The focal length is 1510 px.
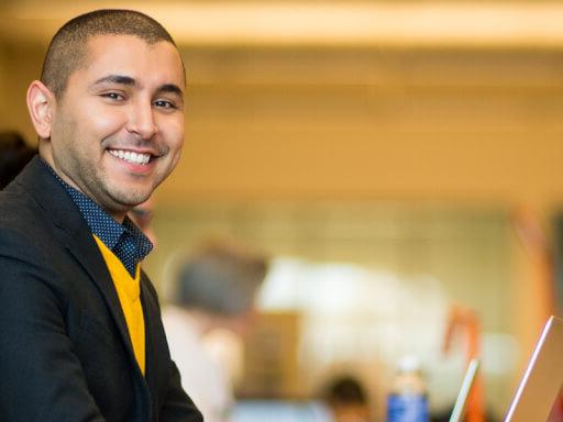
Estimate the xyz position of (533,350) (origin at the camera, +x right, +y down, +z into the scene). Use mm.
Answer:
(321, 177, 1904)

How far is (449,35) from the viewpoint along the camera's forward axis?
42.1 ft

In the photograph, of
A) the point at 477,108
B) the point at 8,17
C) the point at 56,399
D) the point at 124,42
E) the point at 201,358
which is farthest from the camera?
the point at 477,108

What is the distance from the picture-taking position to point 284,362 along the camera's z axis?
1463 cm

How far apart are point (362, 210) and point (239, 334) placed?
10.8 metres

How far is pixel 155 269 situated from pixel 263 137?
1.76 meters

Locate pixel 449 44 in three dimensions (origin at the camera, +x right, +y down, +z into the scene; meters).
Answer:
(1.48, -1.47, 13.25)

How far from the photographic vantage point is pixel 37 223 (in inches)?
68.1

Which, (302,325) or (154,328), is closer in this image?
(154,328)

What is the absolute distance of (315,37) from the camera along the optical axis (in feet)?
43.5

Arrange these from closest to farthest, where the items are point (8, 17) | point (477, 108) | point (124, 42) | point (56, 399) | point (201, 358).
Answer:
point (56, 399)
point (124, 42)
point (201, 358)
point (8, 17)
point (477, 108)

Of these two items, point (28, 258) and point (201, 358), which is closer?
point (28, 258)

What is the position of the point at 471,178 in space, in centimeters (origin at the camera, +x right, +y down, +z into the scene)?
(184, -31, 1455)

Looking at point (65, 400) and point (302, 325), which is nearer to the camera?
point (65, 400)

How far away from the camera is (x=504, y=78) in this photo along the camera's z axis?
46.3 ft

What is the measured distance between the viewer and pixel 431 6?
12.4 m

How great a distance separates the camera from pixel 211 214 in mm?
14893

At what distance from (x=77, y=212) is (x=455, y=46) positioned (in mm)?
11869

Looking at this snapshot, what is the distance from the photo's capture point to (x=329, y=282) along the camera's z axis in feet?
49.6

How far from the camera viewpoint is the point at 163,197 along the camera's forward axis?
48.6ft

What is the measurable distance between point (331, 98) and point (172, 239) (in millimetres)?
2098

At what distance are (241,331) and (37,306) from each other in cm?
260

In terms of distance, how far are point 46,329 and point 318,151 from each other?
514 inches
